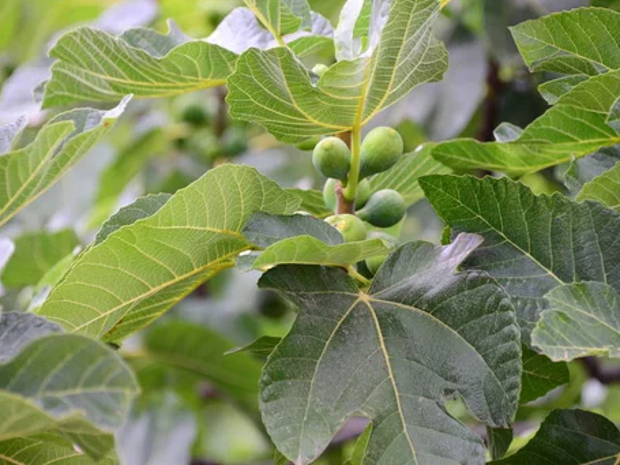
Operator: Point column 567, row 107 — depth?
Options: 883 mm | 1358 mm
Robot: 883 mm
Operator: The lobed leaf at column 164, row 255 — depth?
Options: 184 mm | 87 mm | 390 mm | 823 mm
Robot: 823 mm
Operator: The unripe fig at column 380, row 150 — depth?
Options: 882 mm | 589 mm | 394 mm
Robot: 882 mm
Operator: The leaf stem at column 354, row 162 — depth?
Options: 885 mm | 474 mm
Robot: 885 mm
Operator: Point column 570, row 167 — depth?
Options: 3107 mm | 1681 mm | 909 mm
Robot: 909 mm
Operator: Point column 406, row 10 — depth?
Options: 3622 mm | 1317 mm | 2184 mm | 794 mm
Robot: 794 mm
